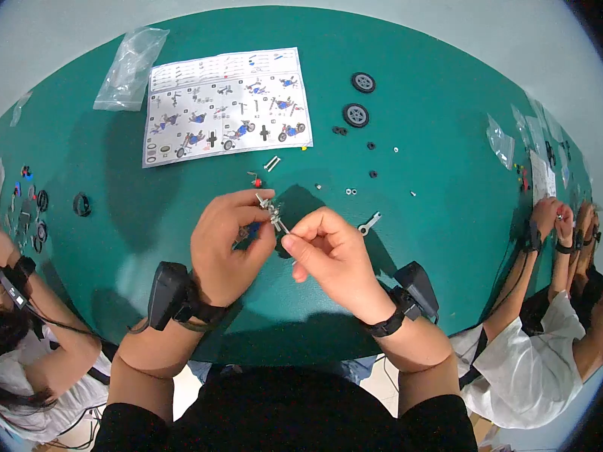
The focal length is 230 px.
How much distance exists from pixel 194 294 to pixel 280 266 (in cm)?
11.5

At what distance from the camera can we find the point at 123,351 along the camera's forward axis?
0.207 meters

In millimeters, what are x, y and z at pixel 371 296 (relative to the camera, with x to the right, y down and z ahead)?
(71, 71, 219)

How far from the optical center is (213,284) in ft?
0.634

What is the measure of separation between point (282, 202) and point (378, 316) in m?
0.175

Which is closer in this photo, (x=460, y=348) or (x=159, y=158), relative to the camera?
(x=159, y=158)

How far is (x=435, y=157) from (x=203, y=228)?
1.107ft

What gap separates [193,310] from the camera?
201 mm

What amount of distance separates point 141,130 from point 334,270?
0.312 meters

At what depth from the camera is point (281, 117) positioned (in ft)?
0.919

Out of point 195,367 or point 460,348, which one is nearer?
point 195,367

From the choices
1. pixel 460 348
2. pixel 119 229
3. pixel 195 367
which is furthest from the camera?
pixel 460 348

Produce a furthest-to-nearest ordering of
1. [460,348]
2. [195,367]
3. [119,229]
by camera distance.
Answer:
1. [460,348]
2. [195,367]
3. [119,229]

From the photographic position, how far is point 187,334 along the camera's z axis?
230mm

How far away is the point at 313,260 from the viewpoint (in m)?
0.212

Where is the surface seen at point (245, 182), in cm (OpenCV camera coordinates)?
(-6.8, -5.3, 27.5)

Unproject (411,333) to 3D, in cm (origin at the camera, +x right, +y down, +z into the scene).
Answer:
(13.4, 12.8, 23.5)

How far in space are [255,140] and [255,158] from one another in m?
0.023

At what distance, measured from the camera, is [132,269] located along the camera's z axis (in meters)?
0.256

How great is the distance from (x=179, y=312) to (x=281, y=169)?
0.202 m

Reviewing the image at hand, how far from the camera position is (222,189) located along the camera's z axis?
27.1cm

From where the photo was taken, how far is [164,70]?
245 mm
